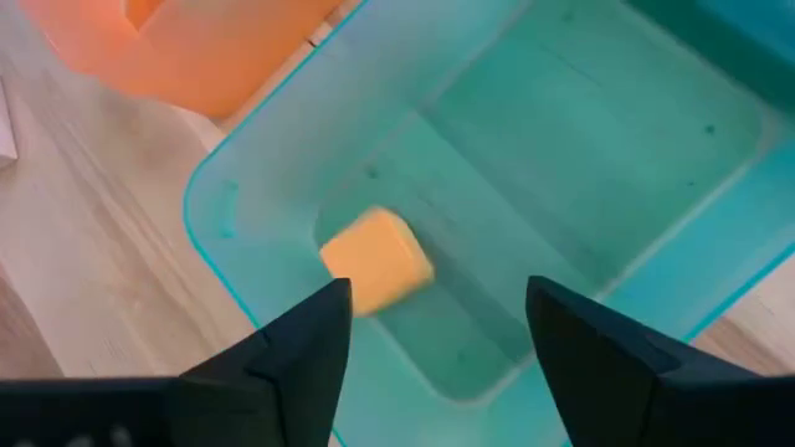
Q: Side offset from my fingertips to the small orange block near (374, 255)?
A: 2 cm to the left
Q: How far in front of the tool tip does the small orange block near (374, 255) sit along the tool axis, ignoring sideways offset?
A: 4 cm
